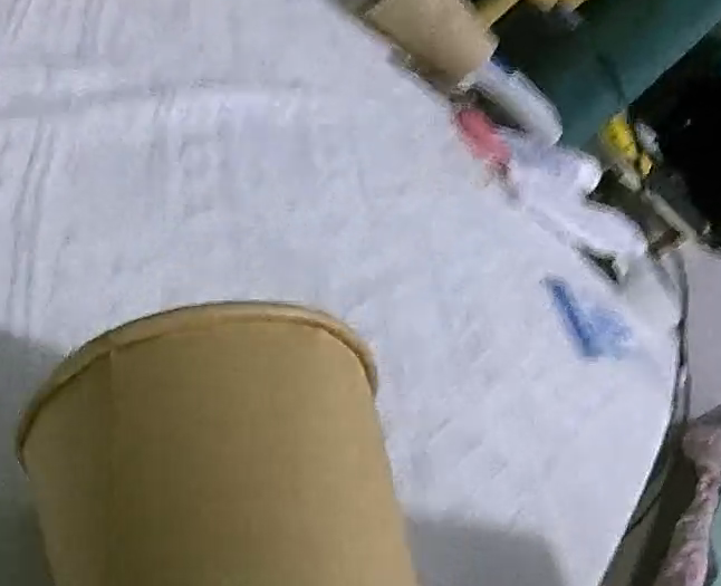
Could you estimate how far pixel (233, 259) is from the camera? 8.9 inches.
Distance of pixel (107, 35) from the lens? I'd say 10.5 inches.
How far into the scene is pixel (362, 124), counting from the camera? The depth is 14.5 inches.
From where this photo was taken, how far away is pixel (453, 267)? Its depth is about 13.1 inches.
